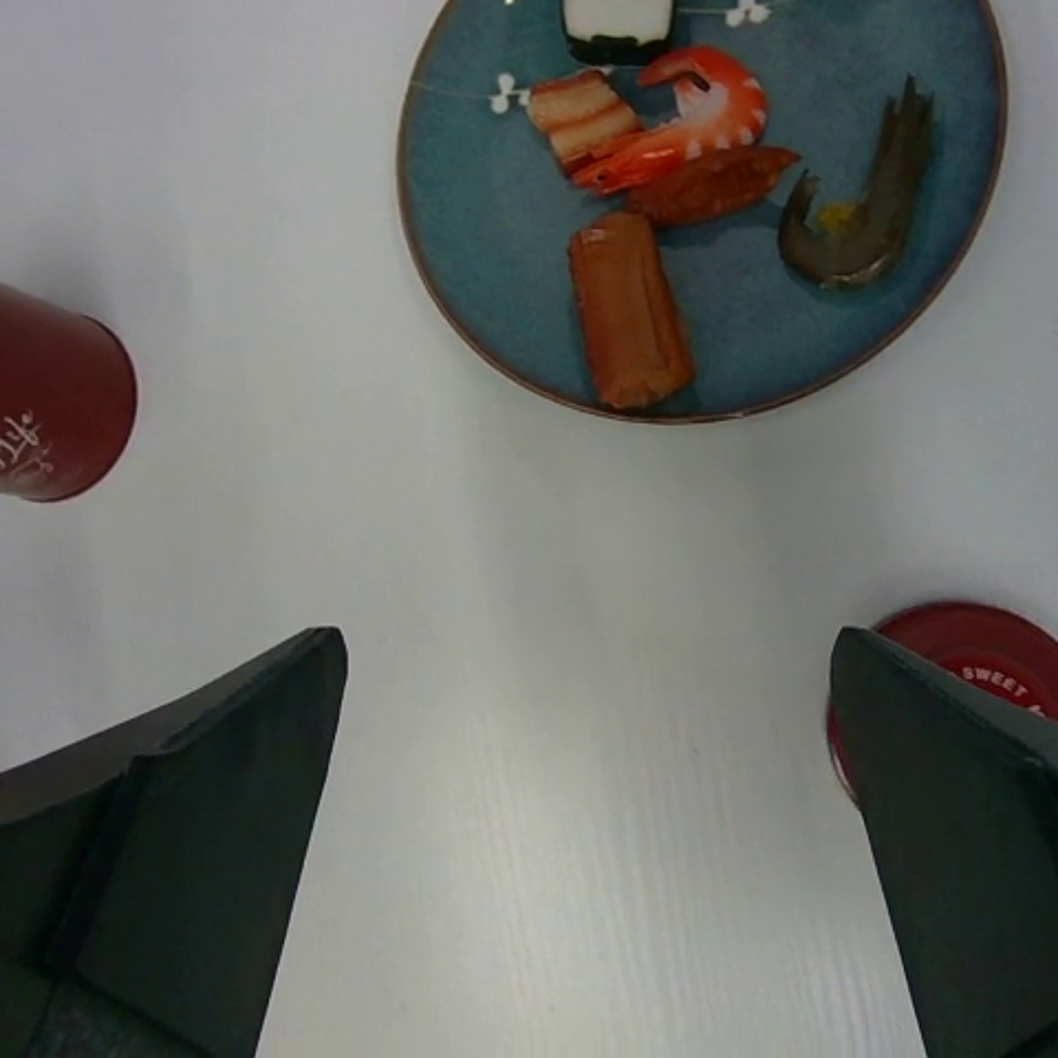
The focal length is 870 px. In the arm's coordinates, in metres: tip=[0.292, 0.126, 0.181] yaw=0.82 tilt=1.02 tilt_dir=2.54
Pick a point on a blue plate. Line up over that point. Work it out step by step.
Blue plate: at (490, 210)
Spot straight below the gripper: (708, 651)
Error right in the image ≈ -0.075 m
Error up in the image ≈ 0.168 m
Image right, in the arm's axes = (cos(yaw), sin(yaw)) = (cos(0.82), sin(0.82)) = (0.682, 0.731)
Image up, in the arm's axes = (-sin(yaw), cos(yaw)) = (-0.731, 0.682)
Move = error right · image right + error up · image up = -0.075 · (0.682, 0.731) + 0.168 · (-0.731, 0.682) = (-0.174, 0.060) m
New position = tip + move = (0.292, 0.126) + (-0.174, 0.060) = (0.118, 0.186) m
Distance to move = √((-0.174)² + 0.060²) = 0.184 m
Already lined up (within 0.02 m)? 0.184 ≥ 0.02, so no
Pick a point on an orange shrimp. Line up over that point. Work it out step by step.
Orange shrimp: at (721, 115)
Spot straight below the gripper: (708, 651)
Error right in the image ≈ 0.014 m
Error up in the image ≈ 0.193 m
Image right, in the arm's axes = (cos(yaw), sin(yaw)) = (cos(0.82), sin(0.82)) = (0.682, 0.731)
Image up, in the arm's axes = (-sin(yaw), cos(yaw)) = (-0.731, 0.682)
Move = error right · image right + error up · image up = 0.014 · (0.682, 0.731) + 0.193 · (-0.731, 0.682) = (-0.132, 0.142) m
New position = tip + move = (0.292, 0.126) + (-0.132, 0.142) = (0.160, 0.268) m
Distance to move = √((-0.132)² + 0.142²) = 0.194 m
Already lined up (within 0.02 m)? 0.194 ≥ 0.02, so no
